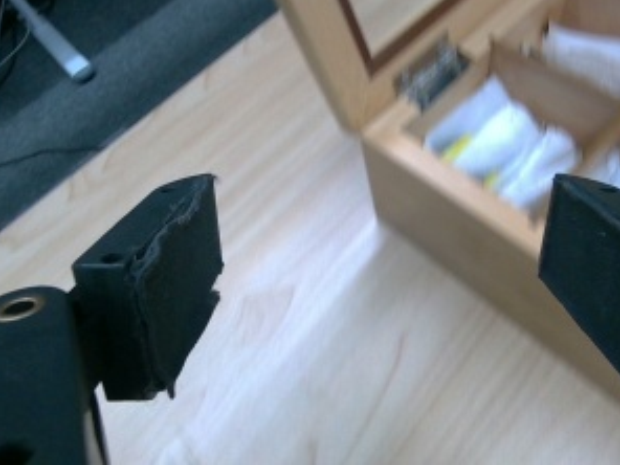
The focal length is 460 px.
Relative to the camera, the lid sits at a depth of 35cm.
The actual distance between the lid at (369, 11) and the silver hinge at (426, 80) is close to 18cm.
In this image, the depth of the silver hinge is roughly 21cm.
